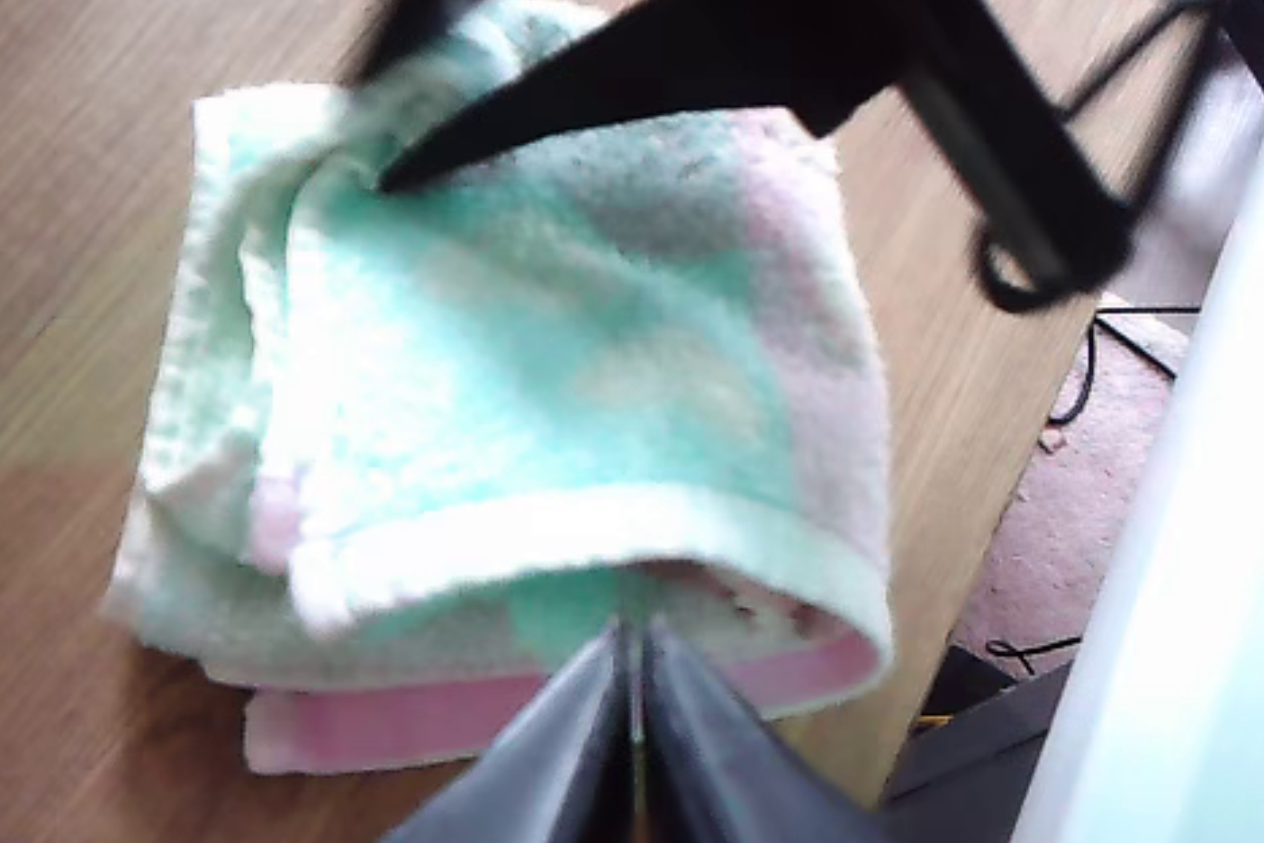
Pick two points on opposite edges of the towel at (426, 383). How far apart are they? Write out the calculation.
Real size ~ 12.1 cm
Endpoints: (148, 422), (868, 322)
Apparent size = sqrt((868 - 148)**2 + (422 - 322)**2) = 727 px
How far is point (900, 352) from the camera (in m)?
0.26
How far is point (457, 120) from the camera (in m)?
0.20
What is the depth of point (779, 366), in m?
0.20
